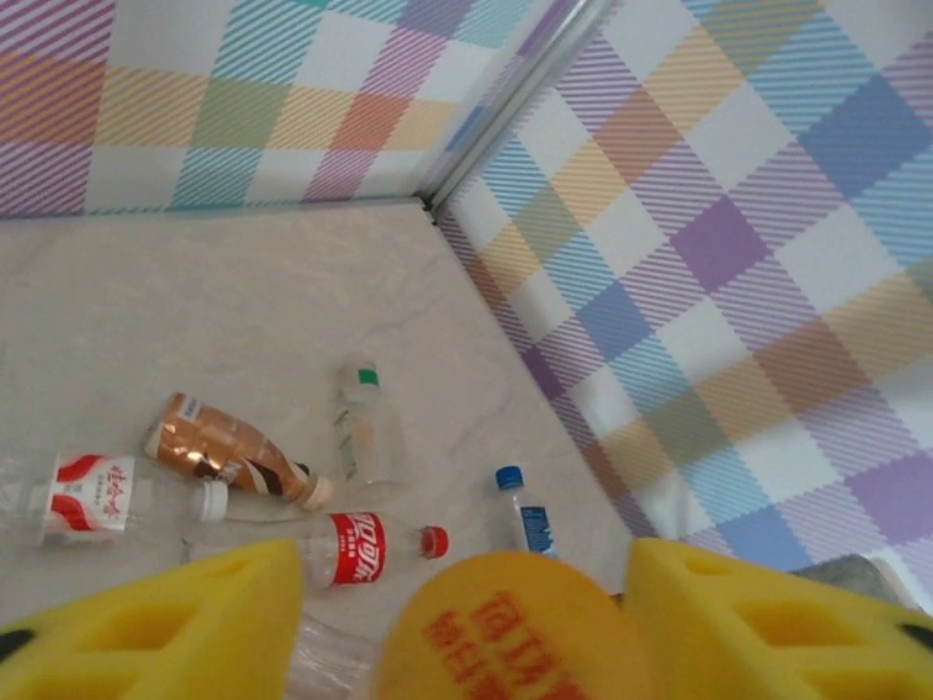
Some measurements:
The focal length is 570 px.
How far am I from the pink-labelled bottle at pixel (347, 547), measured at the fingertips in m? -> Something like 0.421 meters.
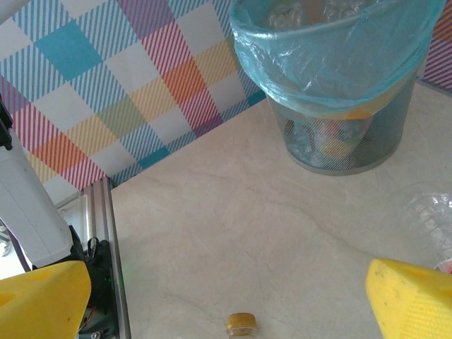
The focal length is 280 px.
How far am I from the crinkled translucent blue bag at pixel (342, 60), measured at the fingertips in m? -> Something like 0.292 meters.
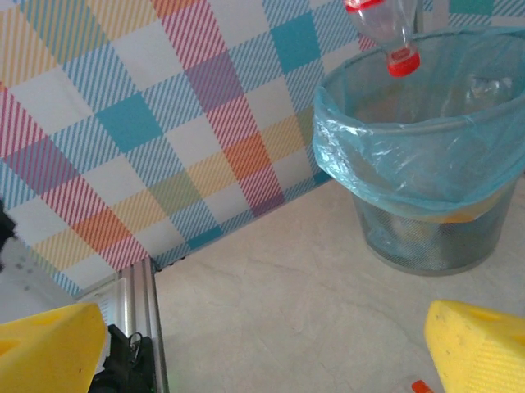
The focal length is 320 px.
How far am I from the bin at pixel (425, 146), measured at the fingertips in m? -> Something like 0.293 meters.
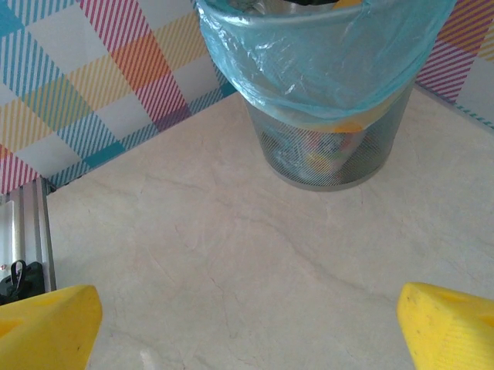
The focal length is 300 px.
How far am I from the crinkled translucent blue bag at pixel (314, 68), measured at the fingertips in m? -> Something like 0.233 meters.
